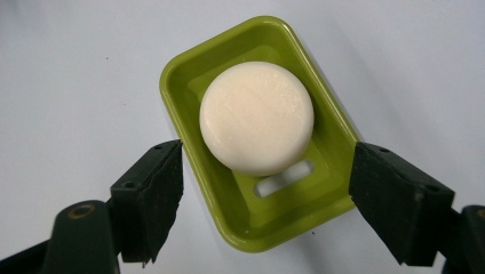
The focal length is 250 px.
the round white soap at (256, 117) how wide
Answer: The round white soap at (256, 117): about 6.0 cm.
